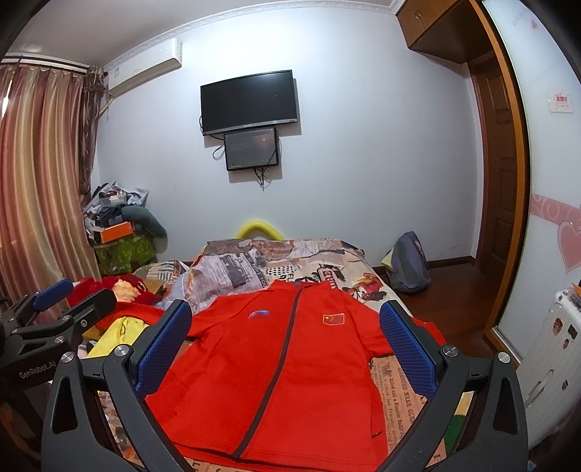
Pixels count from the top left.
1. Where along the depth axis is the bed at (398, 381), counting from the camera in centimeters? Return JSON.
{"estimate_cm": 33.5}
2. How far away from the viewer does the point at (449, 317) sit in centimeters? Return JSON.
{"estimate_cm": 110.3}
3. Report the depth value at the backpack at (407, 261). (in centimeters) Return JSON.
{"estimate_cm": 147.6}
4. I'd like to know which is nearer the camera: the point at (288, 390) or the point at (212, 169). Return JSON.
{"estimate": "point at (288, 390)"}
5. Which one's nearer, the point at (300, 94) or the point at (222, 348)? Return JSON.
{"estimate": "point at (222, 348)"}
